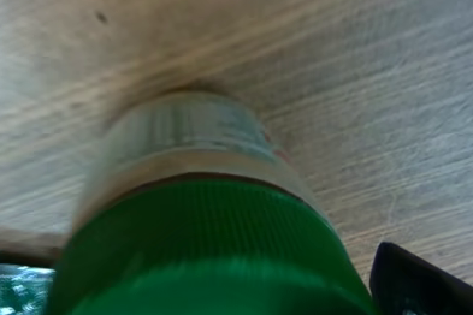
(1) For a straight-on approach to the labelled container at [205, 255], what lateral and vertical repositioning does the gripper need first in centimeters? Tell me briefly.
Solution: About 0.4 centimeters to the right and 2.6 centimeters up.
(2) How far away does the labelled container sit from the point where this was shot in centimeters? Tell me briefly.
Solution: Its depth is about 6.1 centimeters.
